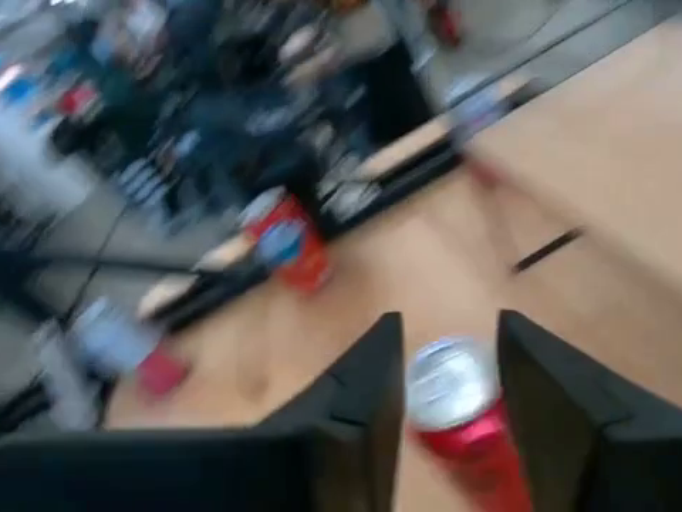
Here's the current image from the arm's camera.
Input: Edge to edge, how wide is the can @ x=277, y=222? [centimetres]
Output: About 6.9 cm
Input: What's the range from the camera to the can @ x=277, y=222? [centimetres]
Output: About 51.6 cm
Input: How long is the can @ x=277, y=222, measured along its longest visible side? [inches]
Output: About 5.0 in
